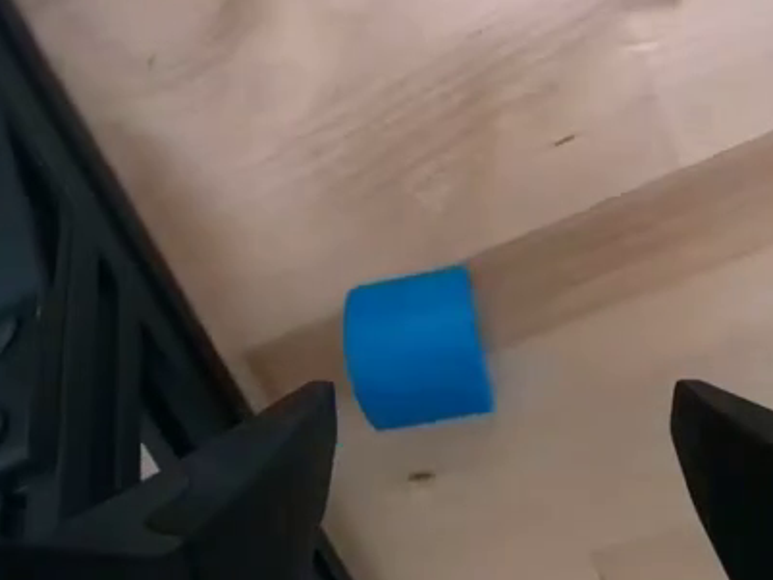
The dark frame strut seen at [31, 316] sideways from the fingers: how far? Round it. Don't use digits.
Left: nine centimetres

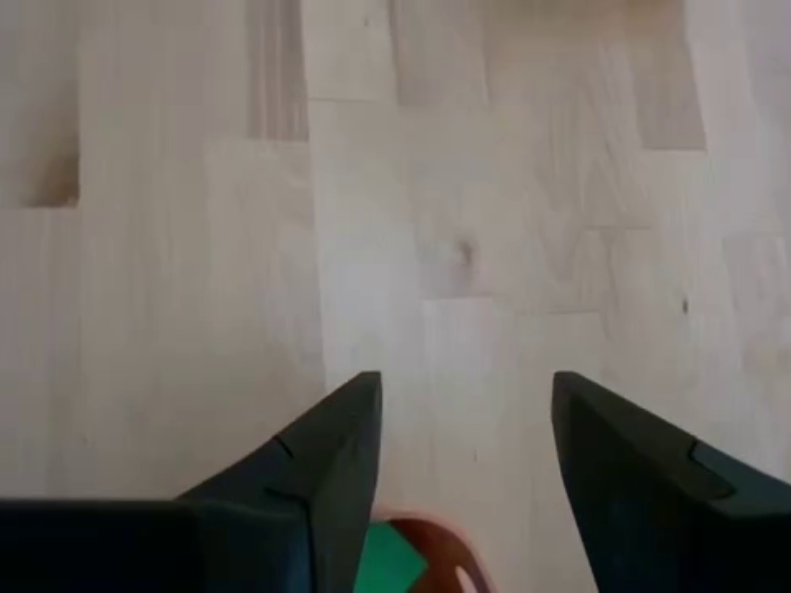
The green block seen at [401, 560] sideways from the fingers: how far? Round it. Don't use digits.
Left: two centimetres

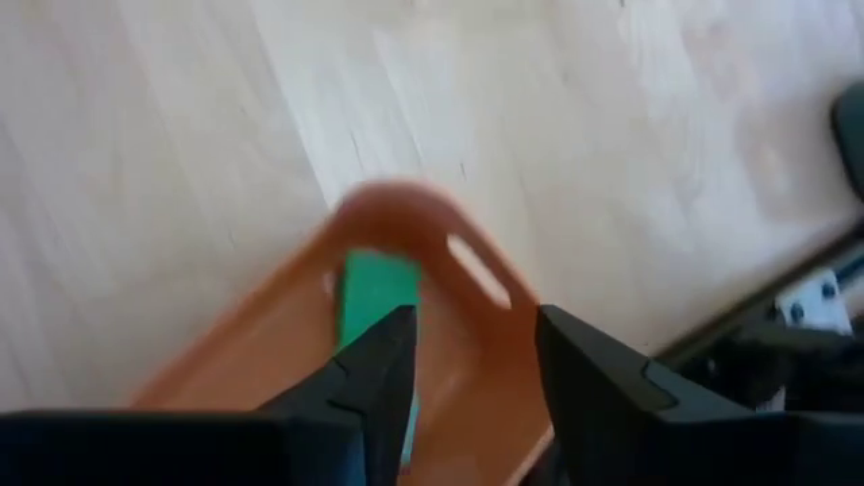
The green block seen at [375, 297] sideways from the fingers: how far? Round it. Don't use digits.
Left: four centimetres

